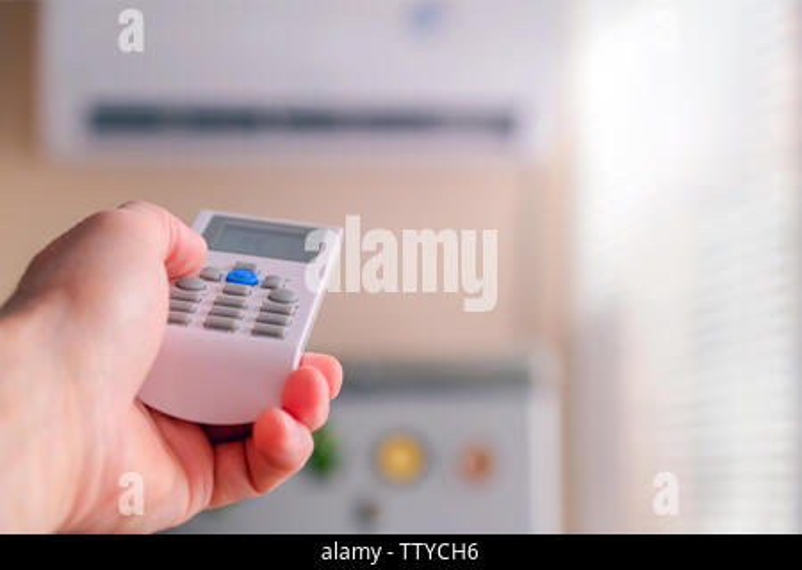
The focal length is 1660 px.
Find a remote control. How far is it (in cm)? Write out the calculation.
Pixel: (241, 317)
Endpoints: (182, 417), (294, 223)
Size in pixels = sqrt((294 - 182)^2 + (417 - 223)^2) = 224 px
Actual size: about 9.5 cm
Distance = focal length * actual size / size in pixels = 1660 * 9.5 / 224 = 70.4 cm
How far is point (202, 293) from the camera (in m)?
0.718
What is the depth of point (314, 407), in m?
0.679
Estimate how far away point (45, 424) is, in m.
0.625
